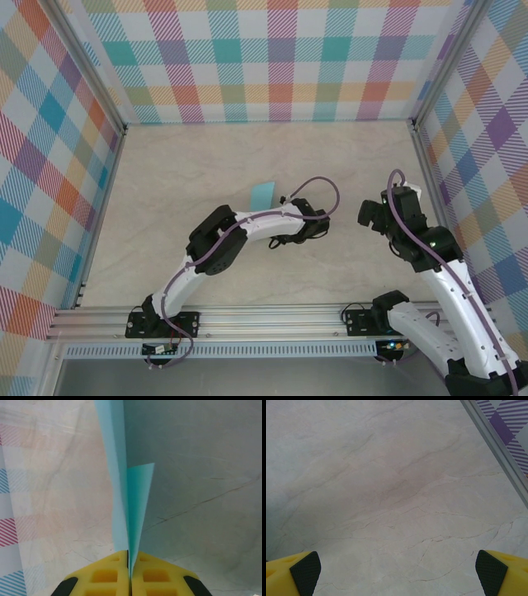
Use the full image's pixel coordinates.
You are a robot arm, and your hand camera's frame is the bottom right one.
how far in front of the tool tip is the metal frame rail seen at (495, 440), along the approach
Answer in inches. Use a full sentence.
Moving straight along its axis, the tool tip reaches the level of the metal frame rail seen at (495, 440) after 13.5in.
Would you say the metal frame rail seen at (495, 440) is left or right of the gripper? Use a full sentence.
Compared with the jaws, the metal frame rail seen at (495, 440) is off to the right.
